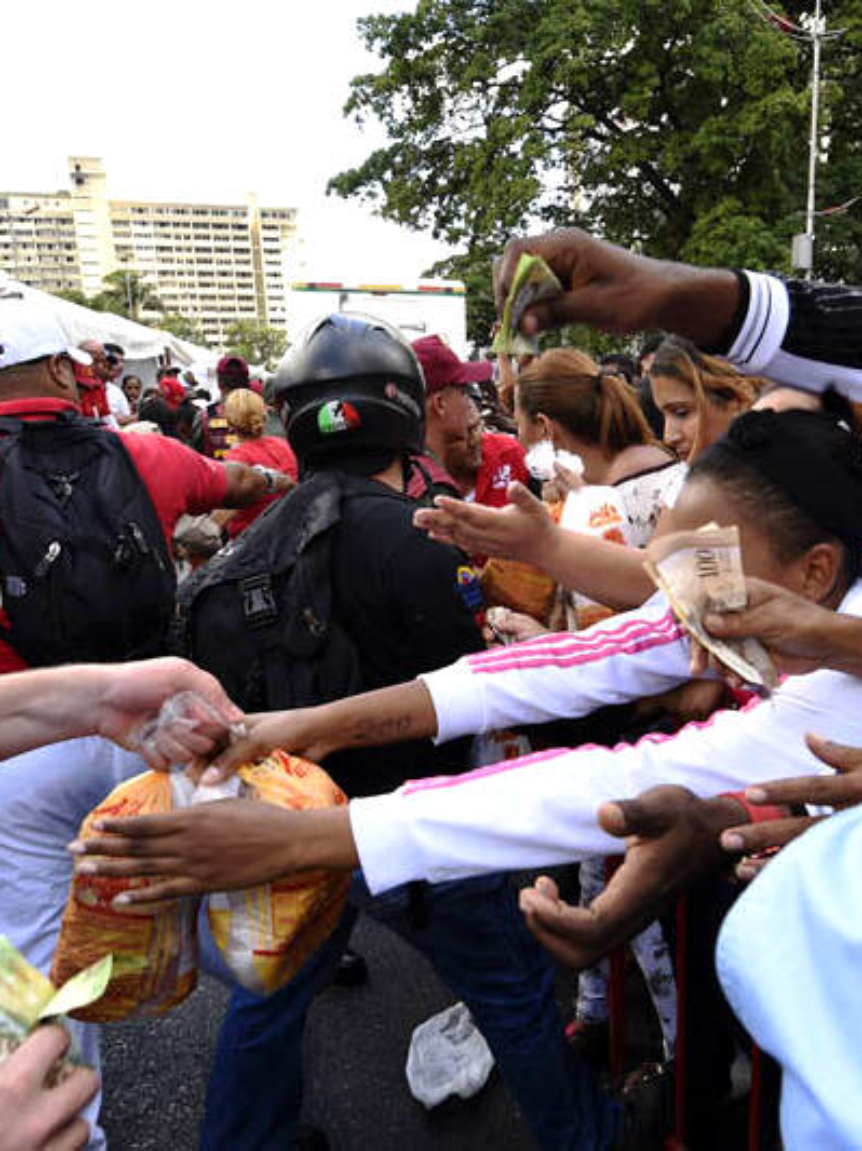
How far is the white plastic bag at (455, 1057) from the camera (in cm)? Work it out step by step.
Edge pixels: (407, 1084), (486, 1041)
Real size ≈ 27.7 cm
Size in the image = √((486 - 407)² + (1084 - 1041)²) = 90 px
Focal length ≈ 950 px
Depth = focal length · real size / size in the image = 950 · 27.7 / 90 = 292.4 cm
